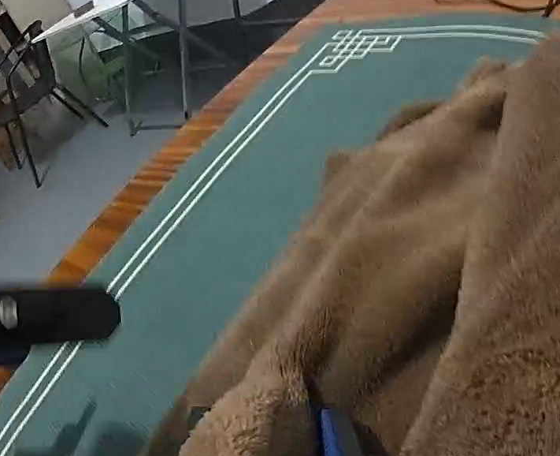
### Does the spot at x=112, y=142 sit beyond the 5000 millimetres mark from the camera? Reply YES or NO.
NO

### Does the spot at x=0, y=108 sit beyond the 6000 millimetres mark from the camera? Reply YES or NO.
NO

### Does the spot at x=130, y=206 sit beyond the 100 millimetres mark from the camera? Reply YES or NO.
YES

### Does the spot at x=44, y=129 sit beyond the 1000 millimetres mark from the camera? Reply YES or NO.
YES

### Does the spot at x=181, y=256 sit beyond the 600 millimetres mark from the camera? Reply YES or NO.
NO

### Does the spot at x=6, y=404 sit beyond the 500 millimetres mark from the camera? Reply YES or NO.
NO

